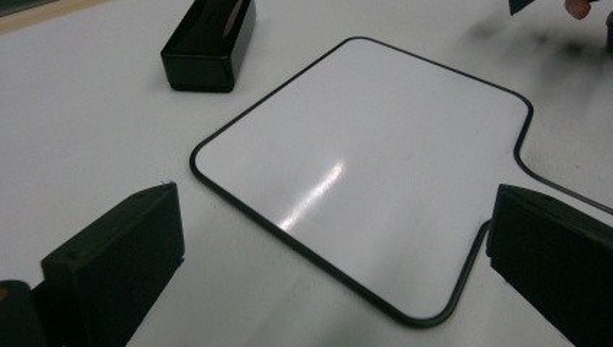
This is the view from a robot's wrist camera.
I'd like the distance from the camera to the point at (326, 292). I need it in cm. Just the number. 14.4
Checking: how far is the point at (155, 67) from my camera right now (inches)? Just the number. 10.1
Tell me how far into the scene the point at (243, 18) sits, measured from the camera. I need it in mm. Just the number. 255
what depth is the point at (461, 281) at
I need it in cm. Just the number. 14.7
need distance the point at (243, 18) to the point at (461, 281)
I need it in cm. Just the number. 24.2
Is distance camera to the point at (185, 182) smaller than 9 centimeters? nope
